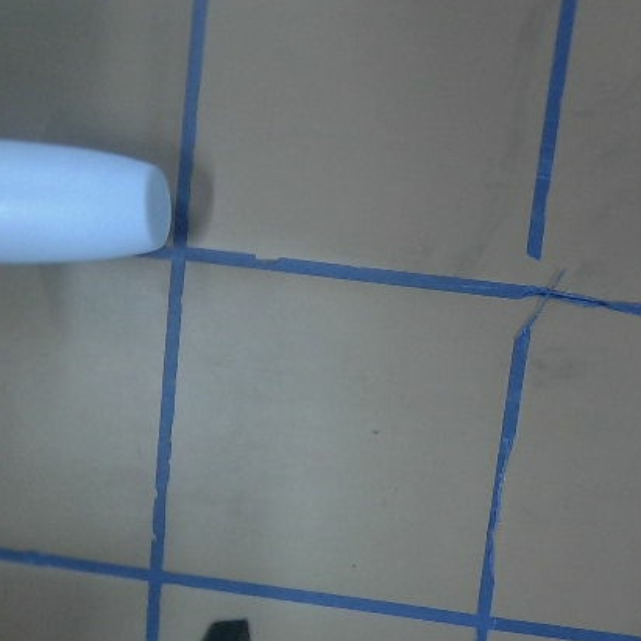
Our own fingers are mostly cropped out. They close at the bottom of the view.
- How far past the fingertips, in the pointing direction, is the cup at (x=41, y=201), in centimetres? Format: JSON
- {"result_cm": 29.9}
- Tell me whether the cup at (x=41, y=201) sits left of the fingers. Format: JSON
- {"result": true}
